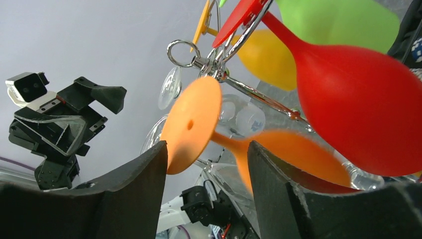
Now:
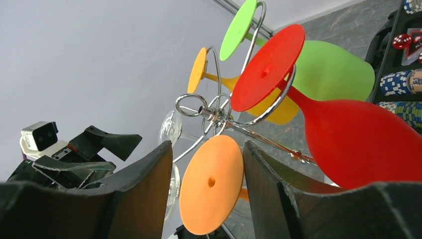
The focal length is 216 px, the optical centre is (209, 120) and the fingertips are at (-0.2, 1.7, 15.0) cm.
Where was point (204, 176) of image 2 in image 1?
[184, 120]
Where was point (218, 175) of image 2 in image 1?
[197, 119]
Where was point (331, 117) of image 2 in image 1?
[326, 64]
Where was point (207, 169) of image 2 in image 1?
[188, 113]
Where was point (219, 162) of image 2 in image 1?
[200, 106]
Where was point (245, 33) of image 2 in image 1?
out of view
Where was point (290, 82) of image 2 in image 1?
[266, 7]
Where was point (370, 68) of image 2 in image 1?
[395, 19]
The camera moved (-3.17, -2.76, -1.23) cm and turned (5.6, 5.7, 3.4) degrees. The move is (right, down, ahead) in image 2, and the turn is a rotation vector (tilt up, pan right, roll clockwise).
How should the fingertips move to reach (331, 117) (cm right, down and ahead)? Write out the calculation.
In image 1: (326, 64)
Lens distortion: small
With the camera's turn undone = (326, 64) rotated by (-5.6, -5.7, -3.4) degrees = (295, 82)
Disparity in x = 295 - 331 = -36 px
Pixels from centre = 295 - 209 = 86 px
Depth = (focal length · move right - pixels from centre · move ahead) / disparity = (216 · (-3.17) - 86 · (-1.23)) / (-36) = (-684.72 - (-105.78)) / (-36) = -578.94 / (-36) = 16.1 cm
Right of the camera = (x - centre x) · depth / focal length = (331 - 209) · 16.1 / 216 = 9.1 cm
Down from the camera = (y - centre y) · depth / focal length = (117 - 120) · 16.1 / 216 = -0.2 cm
From the fingertips = (right, down, depth) - fingertips = (9.1, -0.2, 16.1) - (-0.2, 1.7, 15.0) = (9.3, -1.9, 1.1) cm
Would the fingertips close on that exact spot? no
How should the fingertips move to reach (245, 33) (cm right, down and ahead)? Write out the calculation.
In image 1: out of view, so can't triangulate
Estimated depth ≈ 21.5 cm
Right of the camera = (x - centre x) · depth / focal length = (245 - 209) · 21.5 / 216 = 3.6 cm
Down from the camera = (y - centre y) · depth / focal length = (33 - 120) · 21.5 / 216 = -8.7 cm
From the fingertips = (right, down, depth) - fingertips = (3.6, -8.7, 21.5) - (-0.2, 1.7, 15.0) = (3.8, -10.4, 6.5) cm
Would the fingertips close on that exact spot? no
